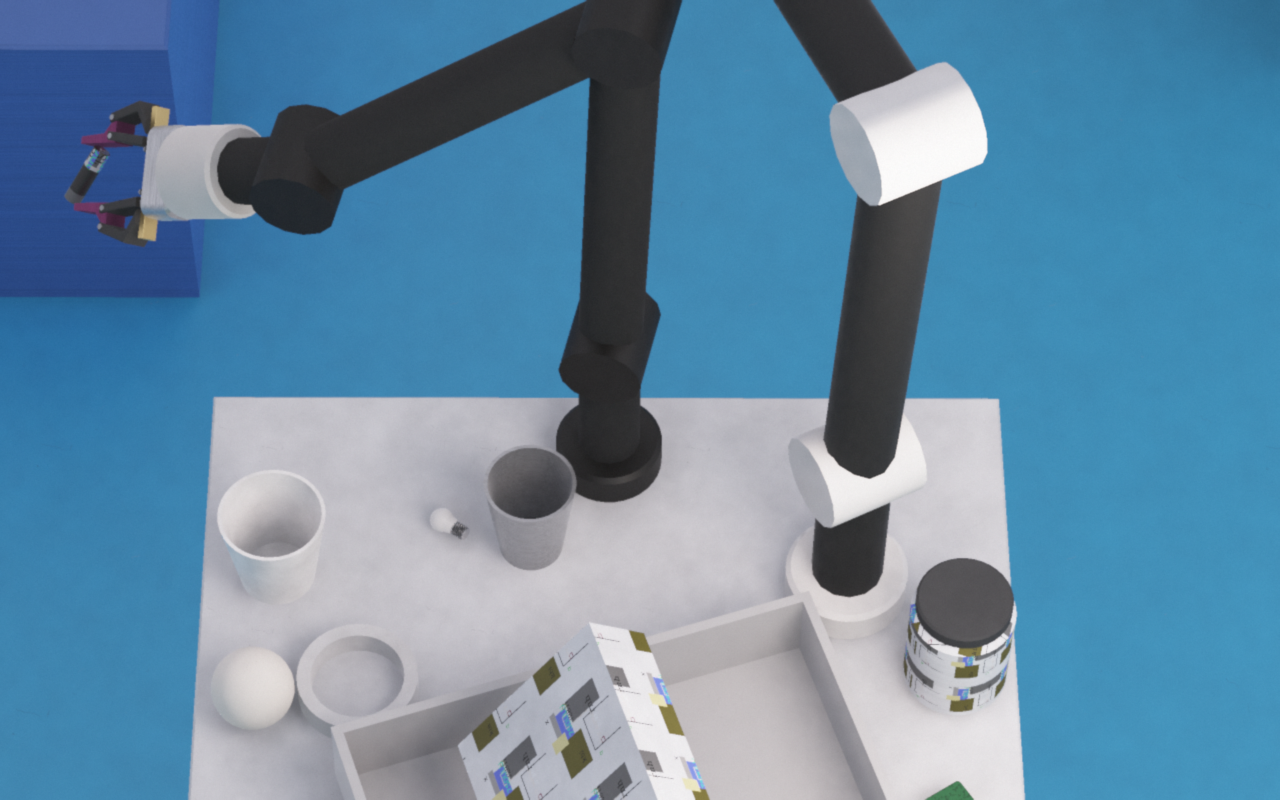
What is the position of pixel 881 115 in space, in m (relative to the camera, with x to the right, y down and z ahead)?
(0.166, -0.196, 2.881)

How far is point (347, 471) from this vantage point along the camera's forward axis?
3.516 meters

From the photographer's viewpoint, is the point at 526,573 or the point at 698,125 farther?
the point at 698,125

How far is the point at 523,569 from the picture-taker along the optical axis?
346.2cm

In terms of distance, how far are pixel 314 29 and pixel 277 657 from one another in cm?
162.8

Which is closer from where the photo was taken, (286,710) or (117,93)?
(286,710)

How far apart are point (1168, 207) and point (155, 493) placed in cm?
118.0

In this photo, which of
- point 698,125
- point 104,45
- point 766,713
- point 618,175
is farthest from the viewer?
point 698,125

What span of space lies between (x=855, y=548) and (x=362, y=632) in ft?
1.334

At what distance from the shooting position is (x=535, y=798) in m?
3.195

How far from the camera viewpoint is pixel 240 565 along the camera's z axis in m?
3.392

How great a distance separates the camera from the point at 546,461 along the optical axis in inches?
135.06

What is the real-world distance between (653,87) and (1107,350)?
1610mm

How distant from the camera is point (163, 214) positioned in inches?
128.99

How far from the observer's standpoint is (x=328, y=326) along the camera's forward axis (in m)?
4.609

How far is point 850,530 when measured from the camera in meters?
3.328

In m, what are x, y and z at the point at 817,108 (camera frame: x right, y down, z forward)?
(0.203, -0.333, 4.790)
